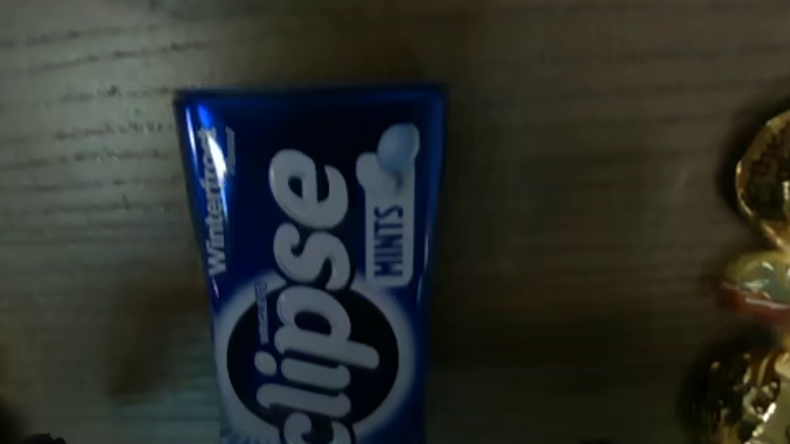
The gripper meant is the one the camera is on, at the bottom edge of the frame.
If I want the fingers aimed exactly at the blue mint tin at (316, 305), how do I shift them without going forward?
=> 0.2 cm left and 3.3 cm up.
